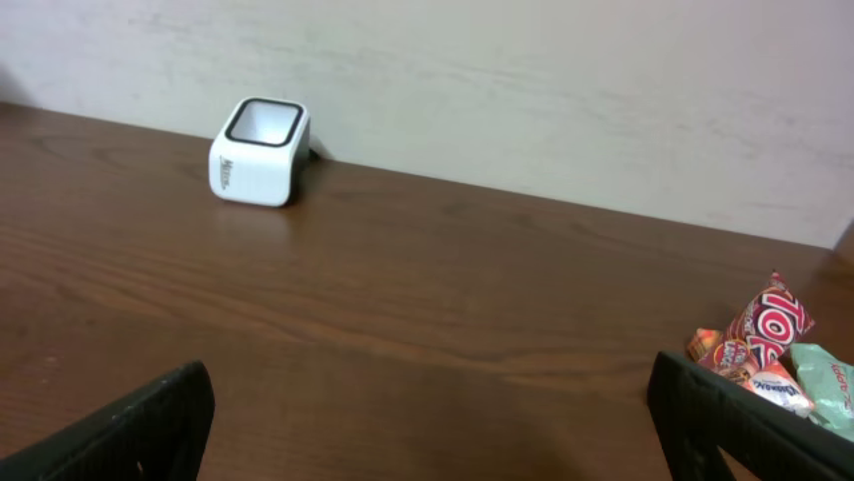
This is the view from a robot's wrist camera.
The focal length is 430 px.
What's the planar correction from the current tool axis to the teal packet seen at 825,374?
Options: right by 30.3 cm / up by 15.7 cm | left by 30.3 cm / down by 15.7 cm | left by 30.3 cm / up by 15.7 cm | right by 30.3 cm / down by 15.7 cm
right by 30.3 cm / down by 15.7 cm
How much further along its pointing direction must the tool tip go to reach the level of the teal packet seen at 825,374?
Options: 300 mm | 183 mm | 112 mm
183 mm
